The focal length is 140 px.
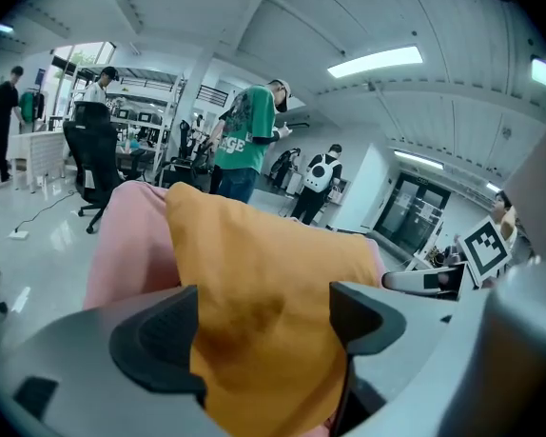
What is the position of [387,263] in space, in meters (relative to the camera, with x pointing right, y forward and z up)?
(3.008, 3.130, -1.169)

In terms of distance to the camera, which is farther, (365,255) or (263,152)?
(263,152)

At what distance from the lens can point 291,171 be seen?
15.858 ft

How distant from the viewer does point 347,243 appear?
247mm

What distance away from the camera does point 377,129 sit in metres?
2.68

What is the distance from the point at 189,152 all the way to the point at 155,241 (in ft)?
8.76

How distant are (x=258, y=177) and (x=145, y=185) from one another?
38.40 inches

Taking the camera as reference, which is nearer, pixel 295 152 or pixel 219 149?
pixel 219 149

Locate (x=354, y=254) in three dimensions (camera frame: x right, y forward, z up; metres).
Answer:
(0.143, 0.230, -0.063)

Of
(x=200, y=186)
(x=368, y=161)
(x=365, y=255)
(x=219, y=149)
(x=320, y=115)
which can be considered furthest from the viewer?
(x=320, y=115)

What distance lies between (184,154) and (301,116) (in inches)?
159.76

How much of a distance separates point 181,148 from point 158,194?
255.2cm

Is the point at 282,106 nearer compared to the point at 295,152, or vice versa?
the point at 282,106

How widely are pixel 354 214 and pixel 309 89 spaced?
339.8cm

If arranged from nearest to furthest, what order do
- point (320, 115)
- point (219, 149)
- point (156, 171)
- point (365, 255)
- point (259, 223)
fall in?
point (259, 223) < point (365, 255) < point (219, 149) < point (156, 171) < point (320, 115)

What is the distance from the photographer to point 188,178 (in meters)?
1.60

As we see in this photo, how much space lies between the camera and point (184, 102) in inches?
70.69

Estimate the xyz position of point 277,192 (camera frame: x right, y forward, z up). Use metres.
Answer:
(0.122, 3.984, 0.724)

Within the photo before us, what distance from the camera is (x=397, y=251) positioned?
12.977ft

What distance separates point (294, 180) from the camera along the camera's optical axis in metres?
4.53

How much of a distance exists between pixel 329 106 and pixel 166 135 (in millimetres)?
3653

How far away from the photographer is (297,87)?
2442mm

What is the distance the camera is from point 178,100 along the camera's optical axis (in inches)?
69.82
